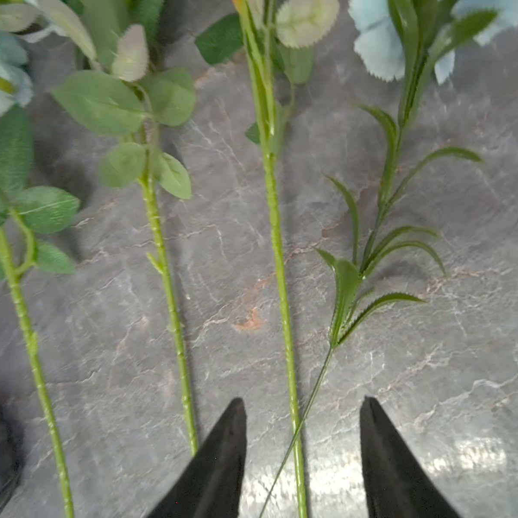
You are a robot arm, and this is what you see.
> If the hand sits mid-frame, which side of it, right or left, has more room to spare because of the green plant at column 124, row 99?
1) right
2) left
1
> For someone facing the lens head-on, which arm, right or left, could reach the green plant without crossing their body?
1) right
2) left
1
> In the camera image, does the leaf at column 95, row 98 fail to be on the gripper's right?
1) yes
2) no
1
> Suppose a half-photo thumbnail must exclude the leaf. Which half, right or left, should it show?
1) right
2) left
1
